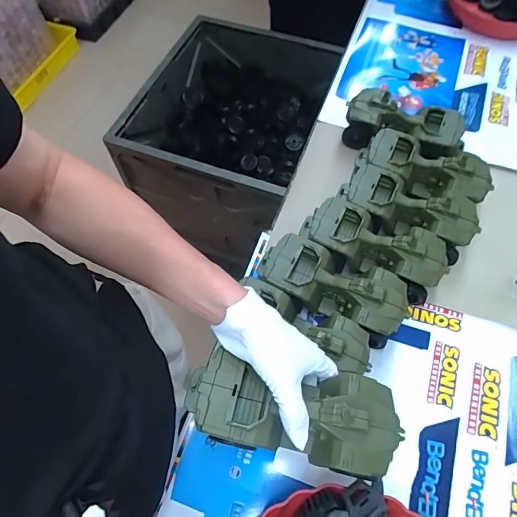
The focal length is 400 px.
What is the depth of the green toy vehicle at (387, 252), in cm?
53.6
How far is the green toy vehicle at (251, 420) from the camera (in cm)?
35.9
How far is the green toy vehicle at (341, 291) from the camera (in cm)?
51.1
